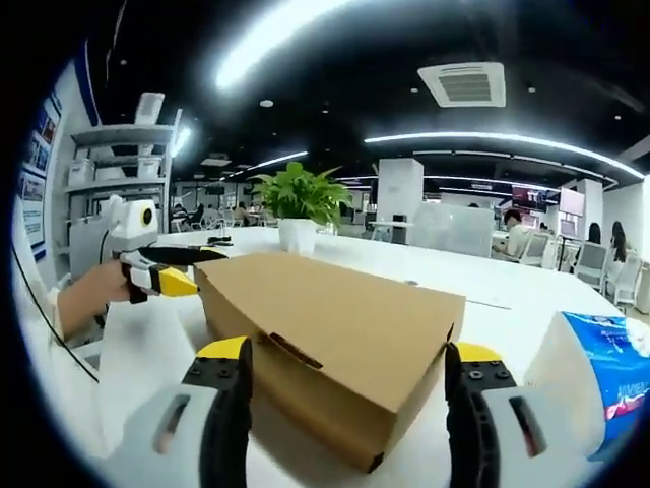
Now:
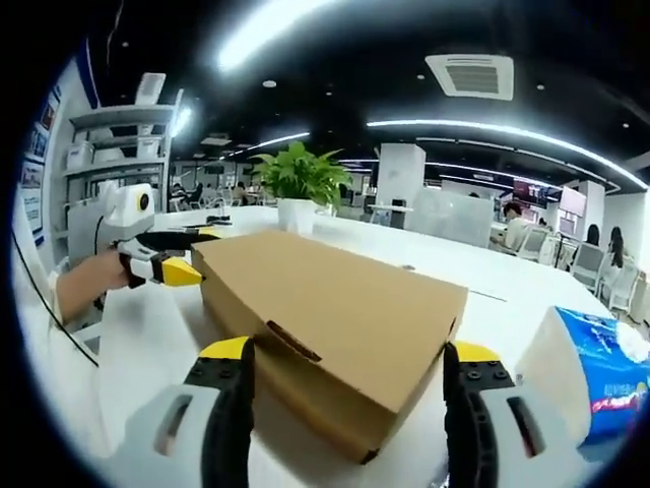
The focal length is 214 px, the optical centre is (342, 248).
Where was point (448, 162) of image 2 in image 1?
[446, 174]
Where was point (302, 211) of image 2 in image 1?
[303, 231]
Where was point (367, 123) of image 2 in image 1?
[364, 140]
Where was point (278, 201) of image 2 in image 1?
[279, 221]
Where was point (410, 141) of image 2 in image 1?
[408, 156]
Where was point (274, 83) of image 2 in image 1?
[271, 103]
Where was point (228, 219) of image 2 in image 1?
[229, 239]
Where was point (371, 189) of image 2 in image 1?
[371, 206]
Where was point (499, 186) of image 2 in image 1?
[498, 194]
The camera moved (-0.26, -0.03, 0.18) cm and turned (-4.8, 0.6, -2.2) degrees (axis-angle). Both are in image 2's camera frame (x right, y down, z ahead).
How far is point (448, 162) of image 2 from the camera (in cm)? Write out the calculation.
Match in image 1: (446, 174)
Lens distortion: too large to triangulate
Depth ≈ 484.3 cm
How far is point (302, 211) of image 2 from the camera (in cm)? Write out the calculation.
Match in image 1: (303, 231)
Lens distortion: small
Corrected for the turn = (303, 231) rotated by (4.8, -0.6, 2.2) degrees = (301, 211)
Shift in x = 301 - 302 = -1 px, too small to triangulate
Depth ≈ 74.6 cm
